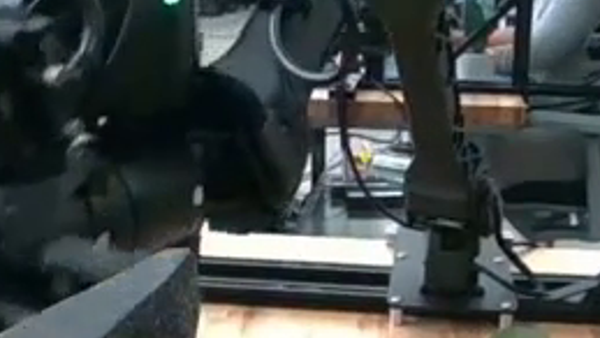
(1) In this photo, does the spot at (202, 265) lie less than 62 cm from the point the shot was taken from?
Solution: no
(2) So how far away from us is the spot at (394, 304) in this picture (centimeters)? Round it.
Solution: 72 cm
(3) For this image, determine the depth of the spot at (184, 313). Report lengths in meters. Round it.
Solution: 0.10 m
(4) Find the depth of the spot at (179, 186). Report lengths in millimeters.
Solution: 288 mm
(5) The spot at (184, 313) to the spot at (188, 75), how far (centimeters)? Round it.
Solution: 20 cm
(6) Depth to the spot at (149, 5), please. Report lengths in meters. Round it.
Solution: 0.27 m
